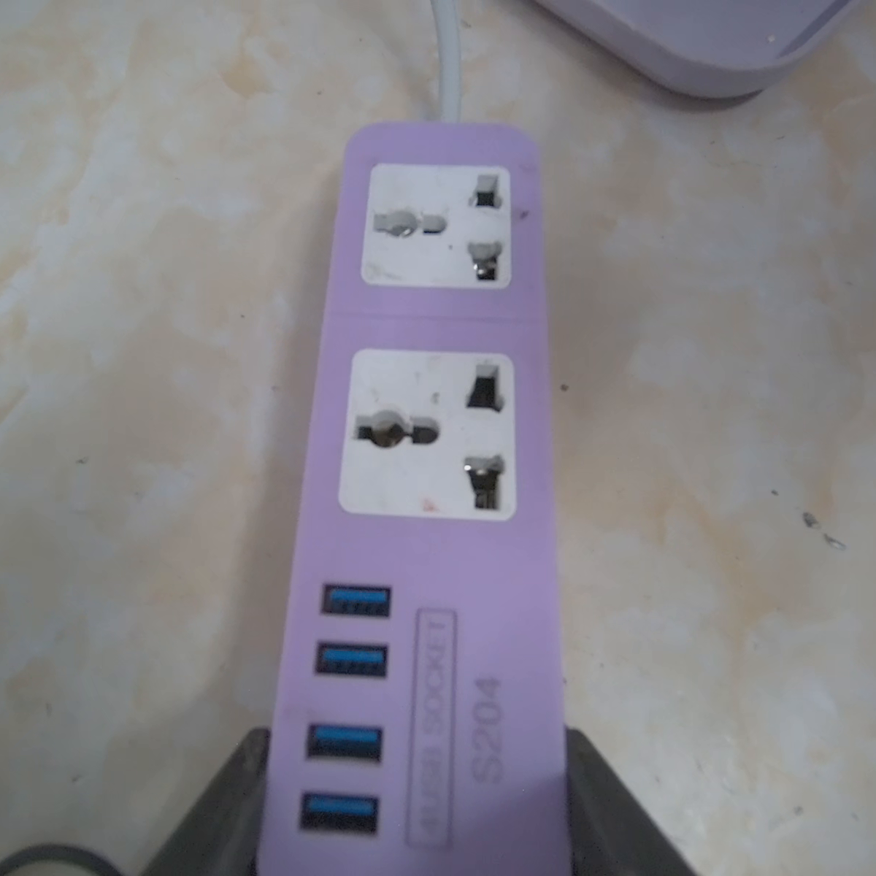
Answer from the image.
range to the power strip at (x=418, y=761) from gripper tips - 0.020 m
